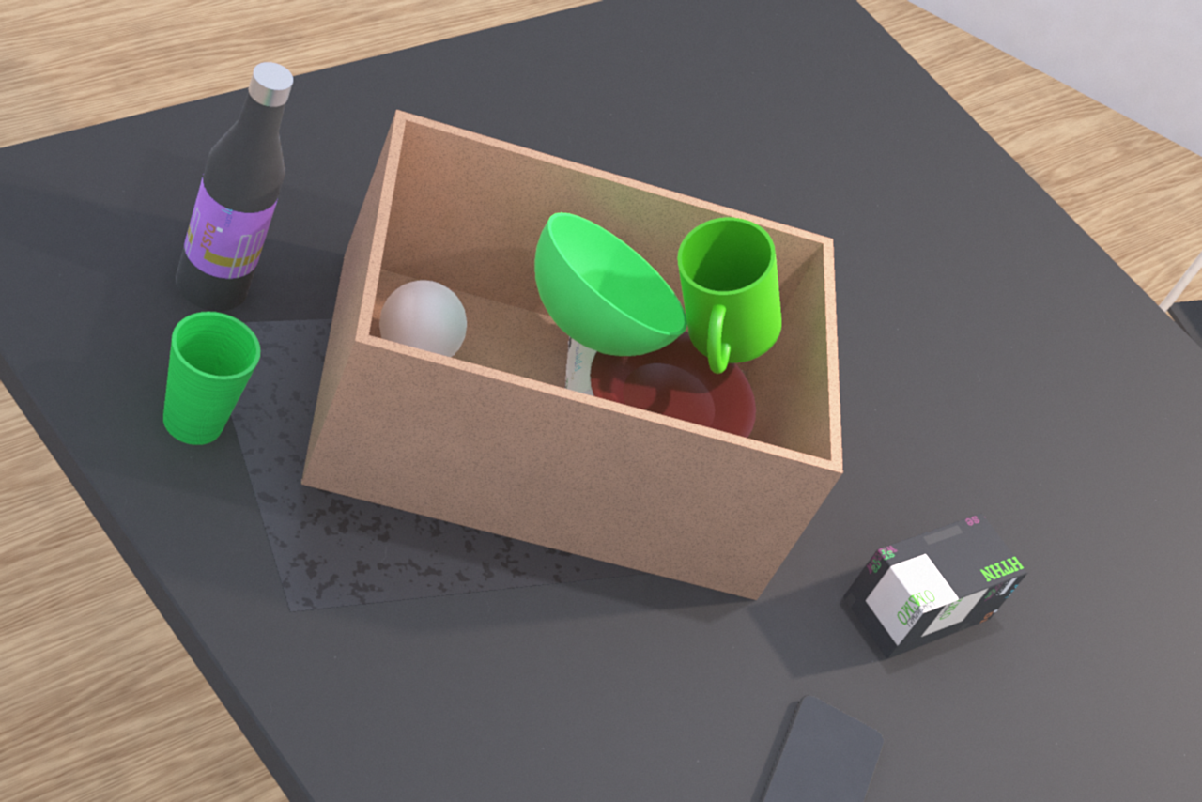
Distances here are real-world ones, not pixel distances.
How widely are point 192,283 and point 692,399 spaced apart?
41.6cm

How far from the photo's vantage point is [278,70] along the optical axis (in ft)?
5.125

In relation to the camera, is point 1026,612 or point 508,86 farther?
point 508,86

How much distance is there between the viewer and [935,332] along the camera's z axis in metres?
1.990

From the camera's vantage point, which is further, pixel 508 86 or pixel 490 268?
pixel 508 86

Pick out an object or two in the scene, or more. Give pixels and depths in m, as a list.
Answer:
- cup [202, 393]: 1.550 m
- bottle [237, 198]: 1.608 m

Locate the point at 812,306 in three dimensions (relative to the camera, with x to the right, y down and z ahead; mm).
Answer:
(175, -78, 1727)

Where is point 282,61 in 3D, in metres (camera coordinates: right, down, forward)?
(-0.509, -0.542, 3.335)

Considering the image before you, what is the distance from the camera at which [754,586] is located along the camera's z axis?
5.517ft

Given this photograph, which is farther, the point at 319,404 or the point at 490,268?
the point at 490,268

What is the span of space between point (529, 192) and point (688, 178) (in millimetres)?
332

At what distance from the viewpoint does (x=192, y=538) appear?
154.8 centimetres

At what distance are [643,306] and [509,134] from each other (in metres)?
0.325

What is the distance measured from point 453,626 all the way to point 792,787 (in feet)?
0.929

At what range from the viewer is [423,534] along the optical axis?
5.324 feet

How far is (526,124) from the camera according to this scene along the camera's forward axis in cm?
198.5

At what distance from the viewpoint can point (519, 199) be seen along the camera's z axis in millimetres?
1724

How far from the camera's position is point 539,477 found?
62.82 inches
